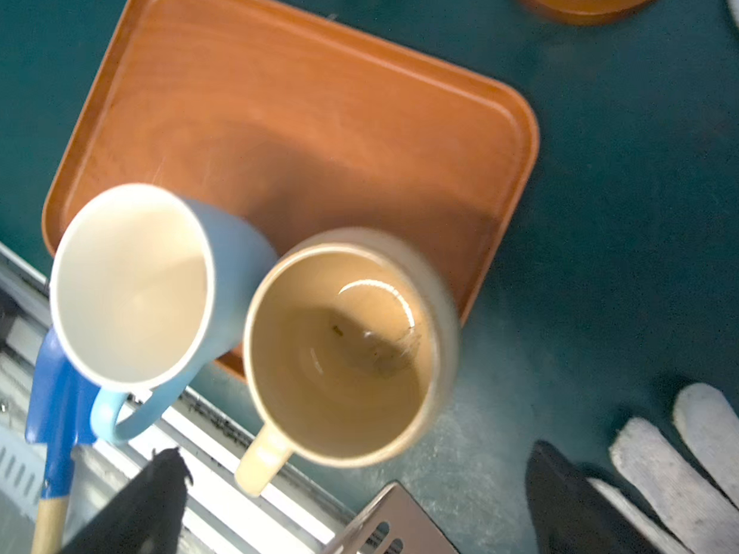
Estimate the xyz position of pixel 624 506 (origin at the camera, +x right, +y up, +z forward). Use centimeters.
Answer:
(13.1, -11.0, 22.9)

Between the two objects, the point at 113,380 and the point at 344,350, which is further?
the point at 344,350

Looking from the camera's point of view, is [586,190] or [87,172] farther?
[87,172]

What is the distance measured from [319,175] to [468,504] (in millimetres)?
207

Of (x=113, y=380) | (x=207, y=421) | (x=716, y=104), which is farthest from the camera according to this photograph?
(x=207, y=421)

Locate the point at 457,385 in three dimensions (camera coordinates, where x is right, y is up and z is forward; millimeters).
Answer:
(52, -59, 250)

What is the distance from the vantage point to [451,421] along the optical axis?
0.821ft

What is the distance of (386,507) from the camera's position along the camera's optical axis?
0.254 m

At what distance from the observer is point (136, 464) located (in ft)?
0.940

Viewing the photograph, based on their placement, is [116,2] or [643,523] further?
[116,2]

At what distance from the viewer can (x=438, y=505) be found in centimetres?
25.2

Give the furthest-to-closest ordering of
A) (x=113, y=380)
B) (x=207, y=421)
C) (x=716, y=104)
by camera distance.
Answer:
(x=207, y=421)
(x=716, y=104)
(x=113, y=380)

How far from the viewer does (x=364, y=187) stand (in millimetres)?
256

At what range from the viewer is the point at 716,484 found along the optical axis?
22.8cm

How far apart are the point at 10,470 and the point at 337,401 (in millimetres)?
283

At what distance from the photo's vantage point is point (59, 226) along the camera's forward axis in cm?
29.7

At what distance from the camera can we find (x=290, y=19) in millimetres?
263

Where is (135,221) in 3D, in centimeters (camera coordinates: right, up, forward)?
(-11.1, 2.5, 18.2)

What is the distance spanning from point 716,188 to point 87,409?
1.371ft

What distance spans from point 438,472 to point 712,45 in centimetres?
27.5

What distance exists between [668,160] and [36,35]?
18.50 inches

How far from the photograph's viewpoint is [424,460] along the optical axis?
9.97 inches

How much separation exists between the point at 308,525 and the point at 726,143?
1.048 feet
